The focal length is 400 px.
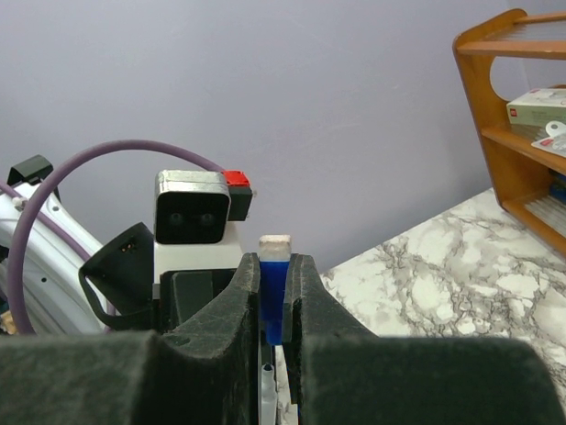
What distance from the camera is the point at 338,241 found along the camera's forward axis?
810 millimetres

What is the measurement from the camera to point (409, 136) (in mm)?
758

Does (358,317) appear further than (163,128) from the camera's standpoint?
No

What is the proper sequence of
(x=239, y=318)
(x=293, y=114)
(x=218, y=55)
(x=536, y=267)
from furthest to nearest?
(x=293, y=114), (x=218, y=55), (x=536, y=267), (x=239, y=318)

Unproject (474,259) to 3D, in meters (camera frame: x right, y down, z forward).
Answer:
(0.298, 0.073, 0.605)

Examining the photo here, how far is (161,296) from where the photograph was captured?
8.64 inches

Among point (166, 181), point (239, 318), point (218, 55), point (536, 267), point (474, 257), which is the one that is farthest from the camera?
point (218, 55)

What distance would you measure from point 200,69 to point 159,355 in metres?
0.706

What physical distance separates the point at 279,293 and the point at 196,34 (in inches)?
25.17

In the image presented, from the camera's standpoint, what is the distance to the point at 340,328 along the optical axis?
78mm

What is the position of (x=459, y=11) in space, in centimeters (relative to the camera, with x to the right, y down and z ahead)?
(31.6, -36.0, 69.4)

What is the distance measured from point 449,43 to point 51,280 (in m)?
0.721

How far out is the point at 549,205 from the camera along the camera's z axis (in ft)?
2.056

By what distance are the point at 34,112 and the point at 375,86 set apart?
0.590 metres

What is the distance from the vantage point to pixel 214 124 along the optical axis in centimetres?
71.2

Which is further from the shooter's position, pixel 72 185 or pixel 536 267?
pixel 72 185

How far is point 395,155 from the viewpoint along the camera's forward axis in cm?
76.7

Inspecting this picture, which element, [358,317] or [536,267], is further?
[358,317]

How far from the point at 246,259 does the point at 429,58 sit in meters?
0.710

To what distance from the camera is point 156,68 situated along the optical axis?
26.50 inches

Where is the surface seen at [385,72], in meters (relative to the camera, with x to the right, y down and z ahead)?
(0.187, -0.254, 0.715)

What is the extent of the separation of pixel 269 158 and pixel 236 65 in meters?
0.171

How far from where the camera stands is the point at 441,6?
0.689 m
